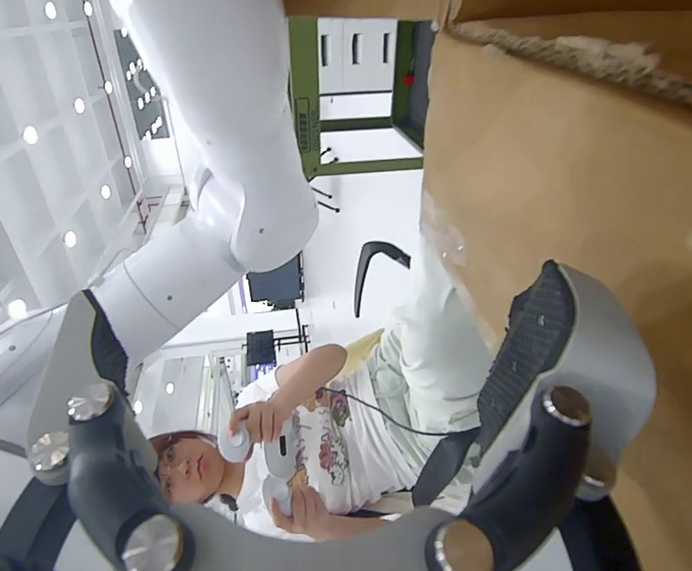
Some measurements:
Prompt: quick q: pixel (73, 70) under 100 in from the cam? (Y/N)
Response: N.

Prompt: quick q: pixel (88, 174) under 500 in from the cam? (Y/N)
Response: Y.

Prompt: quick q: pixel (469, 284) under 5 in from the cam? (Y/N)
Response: N.

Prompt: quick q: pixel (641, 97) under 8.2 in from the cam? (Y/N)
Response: Y.

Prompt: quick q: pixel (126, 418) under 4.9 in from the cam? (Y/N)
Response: Y.

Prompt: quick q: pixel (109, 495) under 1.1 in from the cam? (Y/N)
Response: N.

